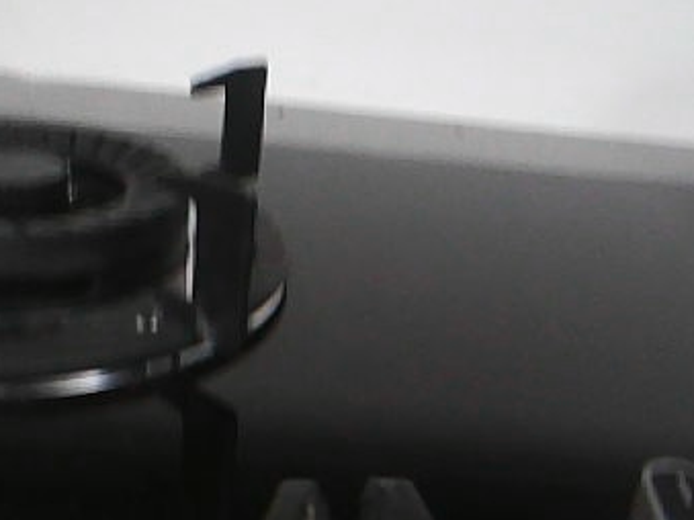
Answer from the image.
Taking 1200 millimetres as the threshold, is the spot at pixel (435, 35) beyond it from the camera? Yes or no? No
depth of the spot at pixel (68, 340)
Roughly is fine. 278 millimetres
What distance is the spot at pixel (500, 105) from the camera at? Roughly is fine. 590 millimetres
